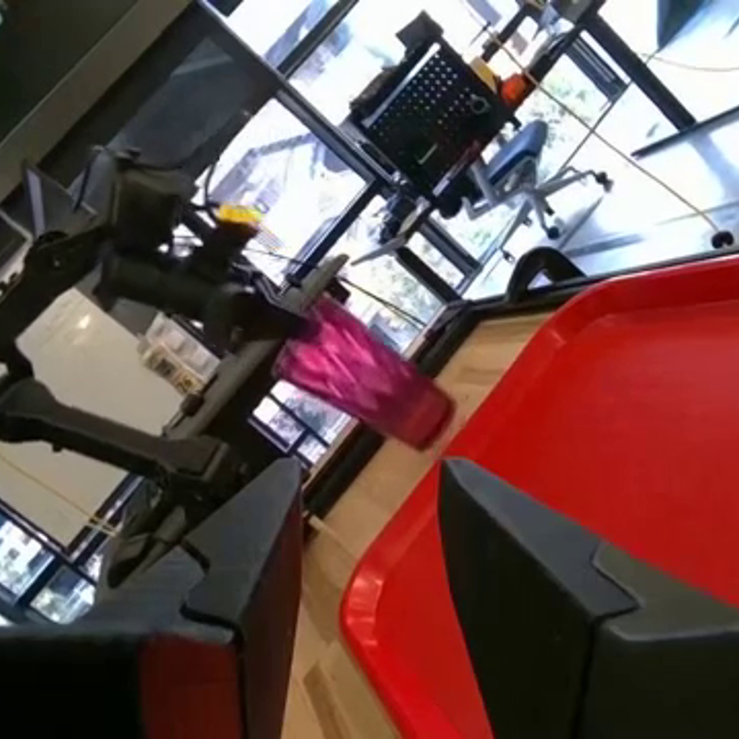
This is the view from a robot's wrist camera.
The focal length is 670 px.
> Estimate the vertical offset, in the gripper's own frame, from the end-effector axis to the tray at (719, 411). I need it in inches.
down: 3.8in
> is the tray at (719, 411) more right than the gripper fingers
yes
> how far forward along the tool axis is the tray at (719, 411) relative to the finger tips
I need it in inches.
about 9.6in
